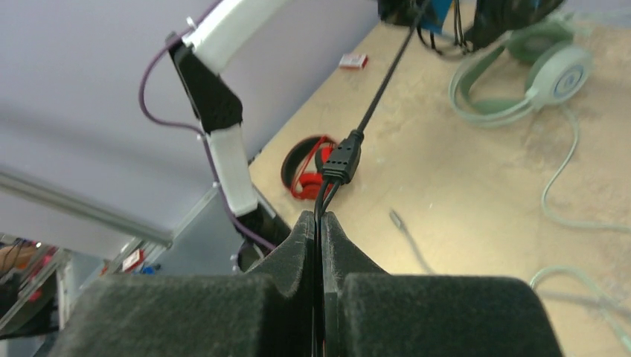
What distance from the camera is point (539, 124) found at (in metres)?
0.58

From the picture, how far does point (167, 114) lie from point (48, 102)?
0.719 feet

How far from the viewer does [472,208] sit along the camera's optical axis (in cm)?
57.4

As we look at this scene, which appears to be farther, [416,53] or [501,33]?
[416,53]

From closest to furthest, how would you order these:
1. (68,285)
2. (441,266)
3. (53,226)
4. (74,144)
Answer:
(441,266) → (74,144) → (53,226) → (68,285)

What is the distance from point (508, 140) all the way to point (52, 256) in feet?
5.42

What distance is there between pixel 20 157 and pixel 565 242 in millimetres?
1009

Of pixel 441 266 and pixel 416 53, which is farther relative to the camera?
pixel 416 53

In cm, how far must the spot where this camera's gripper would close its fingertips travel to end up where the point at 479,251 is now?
48.2

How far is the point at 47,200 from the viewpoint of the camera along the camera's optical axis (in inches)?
27.43

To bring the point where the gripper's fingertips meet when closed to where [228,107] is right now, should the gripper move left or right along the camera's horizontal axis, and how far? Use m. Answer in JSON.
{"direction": "left", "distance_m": 0.138}

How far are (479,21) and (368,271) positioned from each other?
48.3cm

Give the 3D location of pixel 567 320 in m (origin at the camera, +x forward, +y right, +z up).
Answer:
(0.446, 0.343, -0.192)

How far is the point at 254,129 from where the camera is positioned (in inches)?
36.51

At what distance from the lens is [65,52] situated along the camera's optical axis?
1.977ft

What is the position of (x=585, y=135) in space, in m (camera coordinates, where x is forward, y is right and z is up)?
(0.536, 0.444, 0.081)

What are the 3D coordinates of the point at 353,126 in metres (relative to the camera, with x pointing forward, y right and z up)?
(0.797, 0.079, 0.142)

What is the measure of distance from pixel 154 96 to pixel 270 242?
16.75 inches

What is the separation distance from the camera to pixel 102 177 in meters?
0.76

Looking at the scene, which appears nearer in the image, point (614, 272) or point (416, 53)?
point (614, 272)

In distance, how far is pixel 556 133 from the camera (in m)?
0.56

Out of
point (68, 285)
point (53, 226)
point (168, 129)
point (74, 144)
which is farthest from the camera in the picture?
point (68, 285)

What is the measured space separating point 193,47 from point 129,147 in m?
0.46

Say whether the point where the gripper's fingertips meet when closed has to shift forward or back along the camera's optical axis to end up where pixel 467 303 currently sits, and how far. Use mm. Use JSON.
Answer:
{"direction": "back", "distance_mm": 118}

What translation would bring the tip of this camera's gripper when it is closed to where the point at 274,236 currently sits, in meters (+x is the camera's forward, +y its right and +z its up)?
(0.585, -0.104, -0.105)

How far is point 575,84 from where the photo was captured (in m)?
0.54

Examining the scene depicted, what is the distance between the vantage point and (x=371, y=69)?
853 mm
